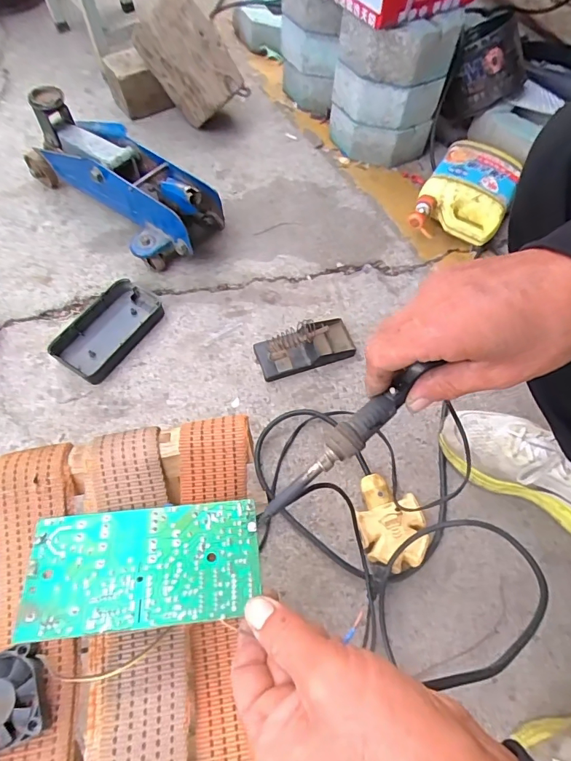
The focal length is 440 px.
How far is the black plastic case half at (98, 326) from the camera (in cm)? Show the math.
Opposite edges: (149, 292), (71, 371)
True size ~ 17.3 cm
Size in pixels = sqrt((149 - 71)**2 + (371 - 292)**2) = 111 px
Distance from the camera = focal length * true size / size in pixels = 440 * 17.3 / 111 = 68.6 cm
